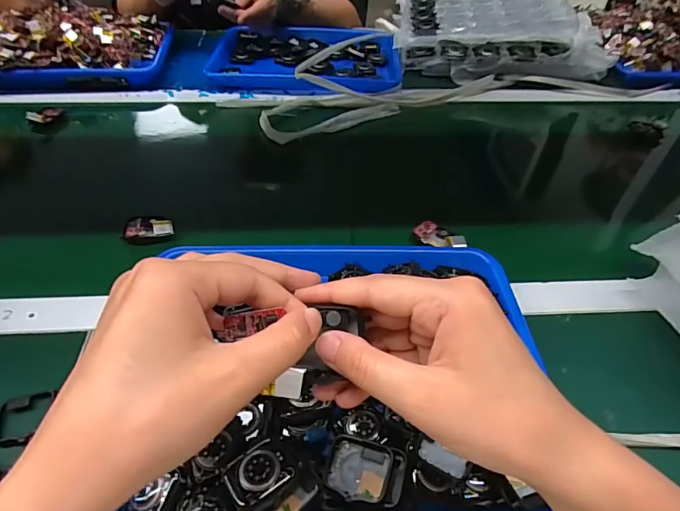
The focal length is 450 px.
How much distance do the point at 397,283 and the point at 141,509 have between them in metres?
0.217

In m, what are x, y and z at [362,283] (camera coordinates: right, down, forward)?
(0.010, 0.013, 0.207)

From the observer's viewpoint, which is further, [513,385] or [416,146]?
[416,146]

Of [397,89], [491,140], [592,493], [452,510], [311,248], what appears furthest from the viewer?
[491,140]

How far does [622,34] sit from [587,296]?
0.652m

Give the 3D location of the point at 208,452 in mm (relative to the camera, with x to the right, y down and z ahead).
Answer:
(-83, 124, 284)

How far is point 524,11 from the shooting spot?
0.801m

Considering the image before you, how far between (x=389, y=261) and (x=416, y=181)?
183.8 cm

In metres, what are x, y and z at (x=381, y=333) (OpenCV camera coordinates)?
(0.021, 0.040, 0.230)

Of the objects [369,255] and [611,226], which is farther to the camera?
[611,226]

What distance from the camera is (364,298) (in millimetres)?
206

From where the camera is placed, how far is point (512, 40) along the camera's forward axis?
0.759m

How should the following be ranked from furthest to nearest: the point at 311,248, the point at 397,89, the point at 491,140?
the point at 491,140 → the point at 397,89 → the point at 311,248

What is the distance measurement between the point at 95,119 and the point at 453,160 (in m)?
1.646

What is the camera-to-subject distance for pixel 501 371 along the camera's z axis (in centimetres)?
18.0

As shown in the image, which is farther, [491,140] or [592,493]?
[491,140]

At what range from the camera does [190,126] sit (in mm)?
998

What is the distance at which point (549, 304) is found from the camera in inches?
17.43

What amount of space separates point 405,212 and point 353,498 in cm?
202.3

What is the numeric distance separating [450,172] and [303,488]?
202.6 cm

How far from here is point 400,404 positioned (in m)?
0.185

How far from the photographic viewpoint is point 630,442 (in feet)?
1.158

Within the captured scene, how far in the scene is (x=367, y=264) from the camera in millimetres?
427
